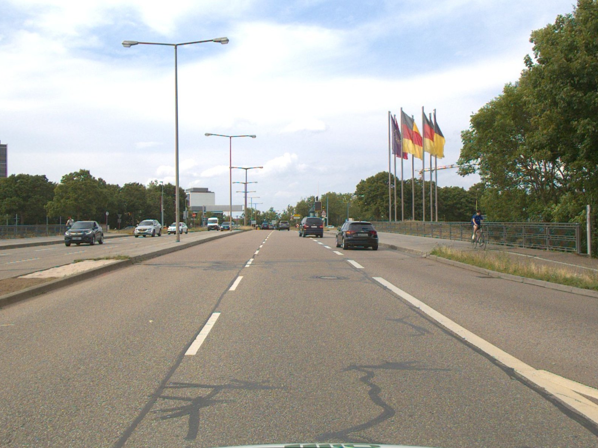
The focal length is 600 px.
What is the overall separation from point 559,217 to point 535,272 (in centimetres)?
913

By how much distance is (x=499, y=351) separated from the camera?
23.5ft

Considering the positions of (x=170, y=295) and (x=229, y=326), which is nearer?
(x=229, y=326)

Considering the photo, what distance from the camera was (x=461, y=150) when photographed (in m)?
28.6

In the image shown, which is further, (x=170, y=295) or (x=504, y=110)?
(x=504, y=110)

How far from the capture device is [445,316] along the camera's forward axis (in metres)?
9.61

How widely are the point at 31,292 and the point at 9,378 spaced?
5.81 meters

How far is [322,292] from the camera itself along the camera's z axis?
12.3 m

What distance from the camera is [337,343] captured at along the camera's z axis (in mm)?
7430

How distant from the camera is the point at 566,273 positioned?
15.0m

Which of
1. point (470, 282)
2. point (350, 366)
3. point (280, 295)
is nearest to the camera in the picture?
point (350, 366)

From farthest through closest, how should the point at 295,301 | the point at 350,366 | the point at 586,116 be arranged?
the point at 586,116, the point at 295,301, the point at 350,366

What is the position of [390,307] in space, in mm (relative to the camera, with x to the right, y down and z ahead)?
(1611, 1399, 10651)

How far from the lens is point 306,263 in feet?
65.1

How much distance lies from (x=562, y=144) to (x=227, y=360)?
16693 millimetres

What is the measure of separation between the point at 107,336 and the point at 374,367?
3.52 metres

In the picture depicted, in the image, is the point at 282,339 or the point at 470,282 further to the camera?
the point at 470,282

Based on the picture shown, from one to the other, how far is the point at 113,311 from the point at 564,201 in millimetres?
19604

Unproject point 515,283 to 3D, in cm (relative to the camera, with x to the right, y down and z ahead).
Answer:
(545, 142, 1521)

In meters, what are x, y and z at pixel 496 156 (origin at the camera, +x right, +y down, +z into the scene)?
(8.11, -2.63, 24.76)

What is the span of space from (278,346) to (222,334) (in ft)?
3.50

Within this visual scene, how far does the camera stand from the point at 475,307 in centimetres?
1072

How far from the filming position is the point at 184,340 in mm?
7621
